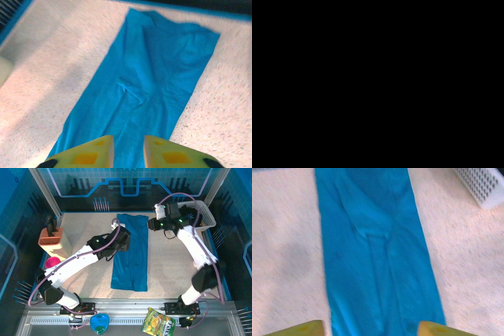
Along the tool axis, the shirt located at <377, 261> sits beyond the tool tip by 274 millimetres.
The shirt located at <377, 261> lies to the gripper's right.
